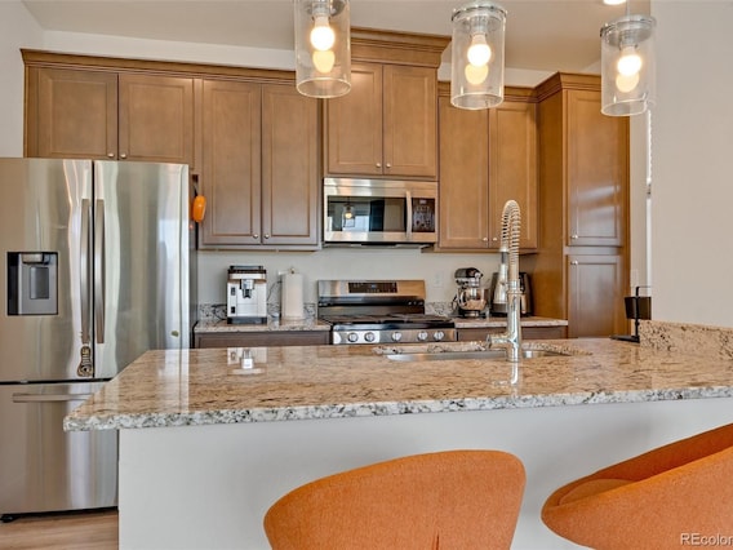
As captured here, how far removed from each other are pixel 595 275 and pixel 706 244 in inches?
73.1

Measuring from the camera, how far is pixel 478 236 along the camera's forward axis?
362 centimetres

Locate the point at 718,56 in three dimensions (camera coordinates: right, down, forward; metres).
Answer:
(1.10, -0.69, 1.69)

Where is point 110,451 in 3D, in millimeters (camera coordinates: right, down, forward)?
(-1277, 878, 2598)

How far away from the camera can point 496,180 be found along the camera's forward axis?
3.66 meters

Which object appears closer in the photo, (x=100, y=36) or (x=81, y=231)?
(x=81, y=231)

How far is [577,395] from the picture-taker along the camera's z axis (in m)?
1.15

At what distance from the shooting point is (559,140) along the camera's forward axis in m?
3.53

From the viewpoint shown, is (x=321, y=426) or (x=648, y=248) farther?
(x=648, y=248)

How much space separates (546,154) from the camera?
368cm

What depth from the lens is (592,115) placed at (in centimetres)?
354

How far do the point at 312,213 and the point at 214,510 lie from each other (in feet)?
7.71

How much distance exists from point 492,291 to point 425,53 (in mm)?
1706

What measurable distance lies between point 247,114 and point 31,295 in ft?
5.22

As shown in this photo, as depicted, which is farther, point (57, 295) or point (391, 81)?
point (391, 81)

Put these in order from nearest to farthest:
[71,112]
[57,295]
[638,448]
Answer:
[638,448] < [57,295] < [71,112]

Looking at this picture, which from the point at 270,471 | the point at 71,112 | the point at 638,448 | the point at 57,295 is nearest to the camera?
the point at 270,471

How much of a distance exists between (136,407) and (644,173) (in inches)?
141

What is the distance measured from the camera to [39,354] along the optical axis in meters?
2.54

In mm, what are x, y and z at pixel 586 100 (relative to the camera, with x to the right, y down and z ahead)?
(1445, -1150, 3521)

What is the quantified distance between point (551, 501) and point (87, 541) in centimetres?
214

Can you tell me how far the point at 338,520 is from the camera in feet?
2.79

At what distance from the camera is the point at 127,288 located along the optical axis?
260 cm
